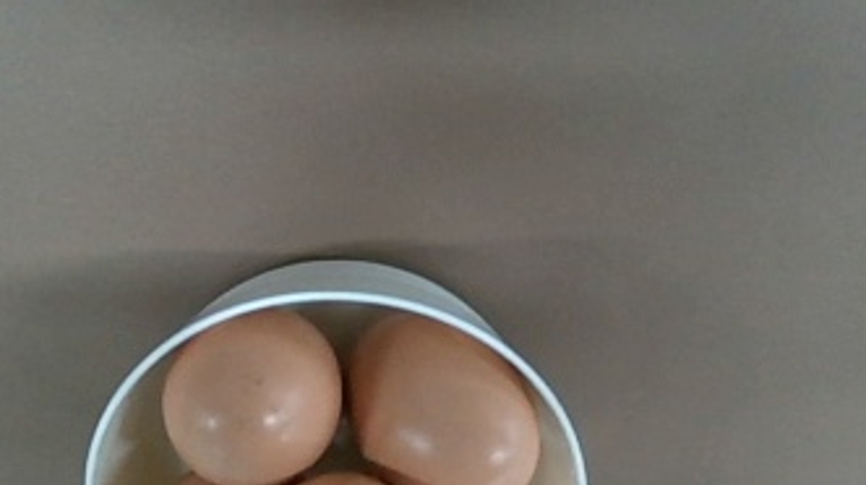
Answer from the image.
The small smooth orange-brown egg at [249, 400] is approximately 4 cm in width.
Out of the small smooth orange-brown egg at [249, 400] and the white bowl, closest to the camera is the small smooth orange-brown egg.
